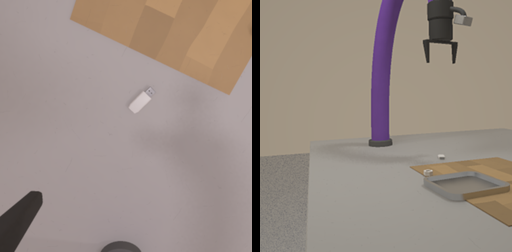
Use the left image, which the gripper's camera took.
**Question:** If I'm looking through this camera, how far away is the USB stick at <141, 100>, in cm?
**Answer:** Approx. 36.3 cm

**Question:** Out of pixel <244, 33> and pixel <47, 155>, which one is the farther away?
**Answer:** Pixel <47, 155>

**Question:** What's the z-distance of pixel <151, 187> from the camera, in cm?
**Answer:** Approx. 41.8 cm

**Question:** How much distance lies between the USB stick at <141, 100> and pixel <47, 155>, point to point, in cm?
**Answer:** Approx. 19.0 cm

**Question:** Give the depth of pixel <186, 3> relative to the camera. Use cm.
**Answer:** Approx. 32.3 cm

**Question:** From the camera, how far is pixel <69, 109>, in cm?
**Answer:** Approx. 38.1 cm

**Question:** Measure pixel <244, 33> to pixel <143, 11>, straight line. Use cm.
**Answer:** Approx. 15.2 cm

